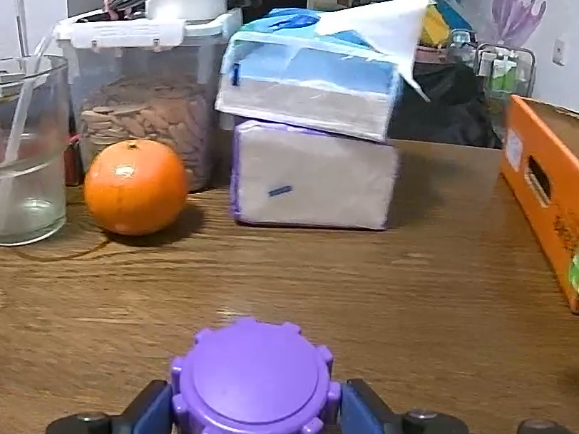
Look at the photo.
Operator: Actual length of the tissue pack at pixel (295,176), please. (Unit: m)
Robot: I'd guess 0.100 m.
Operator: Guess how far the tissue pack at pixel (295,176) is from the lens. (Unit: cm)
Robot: Estimated at 32.0 cm.
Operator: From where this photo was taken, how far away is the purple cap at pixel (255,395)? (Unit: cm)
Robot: It's roughly 14.5 cm from the lens.
